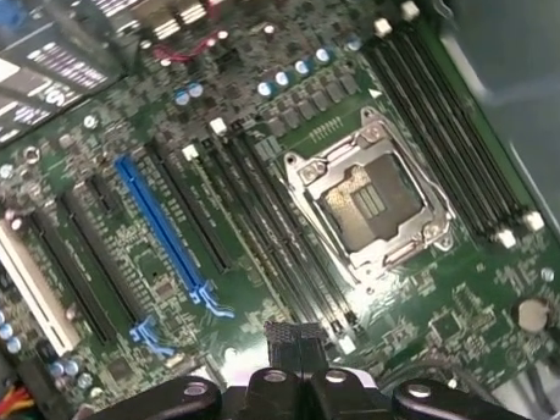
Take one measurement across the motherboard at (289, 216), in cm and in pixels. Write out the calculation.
True size ≈ 30.7 cm
Endpoints: (43, 362), (476, 106)
Size in pixels = √((476 - 43)² + (362 - 106)²) = 503 px
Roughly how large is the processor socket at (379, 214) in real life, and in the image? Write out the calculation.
True size ≈ 8.2 cm
Endpoints: (338, 142), (404, 259)
Size in pixels = √((404 - 338)² + (259 - 142)²) = 134 px
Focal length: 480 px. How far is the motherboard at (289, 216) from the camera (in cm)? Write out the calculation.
Distance from the camera = focal length · true size / size in pixels = 480 · 30.7 / 503 = 29.3 cm
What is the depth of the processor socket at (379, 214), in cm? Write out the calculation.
Distance from the camera = focal length · true size / size in pixels = 480 · 8.2 / 134 = 29.4 cm
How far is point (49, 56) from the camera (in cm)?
21.0
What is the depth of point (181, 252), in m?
0.28
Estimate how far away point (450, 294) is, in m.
0.30
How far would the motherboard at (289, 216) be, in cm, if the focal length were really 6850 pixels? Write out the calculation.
Distance from the camera = focal length · true size / size in pixels = 6850 · 30.7 / 503 = 418.1 cm
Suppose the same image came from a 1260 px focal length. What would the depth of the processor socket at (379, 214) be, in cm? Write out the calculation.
Distance from the camera = focal length · true size / size in pixels = 1260 · 8.2 / 134 = 77.1 cm
